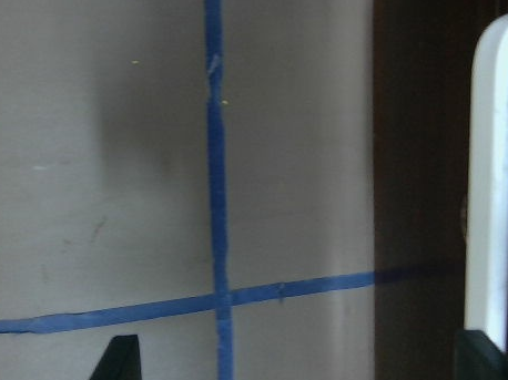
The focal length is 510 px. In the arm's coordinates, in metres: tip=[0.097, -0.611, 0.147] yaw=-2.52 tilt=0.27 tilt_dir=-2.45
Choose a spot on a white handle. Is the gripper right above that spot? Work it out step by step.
White handle: at (500, 41)
Where the gripper would land: (207, 231)
Error right in the image ≈ 0.071 m
Error up in the image ≈ 0.093 m
Image right, in the arm's axes = (cos(yaw), sin(yaw)) = (cos(-2.52), sin(-2.52)) = (-0.813, -0.582)
Image up, in the arm's axes = (-sin(yaw), cos(yaw)) = (0.582, -0.813)
Move = error right × image right + error up × image up = 0.071 × (-0.813, -0.582) + 0.093 × (0.582, -0.813) = (-0.004, -0.117) m
New position = tip + move = (0.097, -0.611) + (-0.004, -0.117) = (0.093, -0.728) m
Length of the move = √((-0.004)² + (-0.117)²) = 0.117 m
Lined up (within 0.02 m)? 0.117 ≥ 0.02, so no
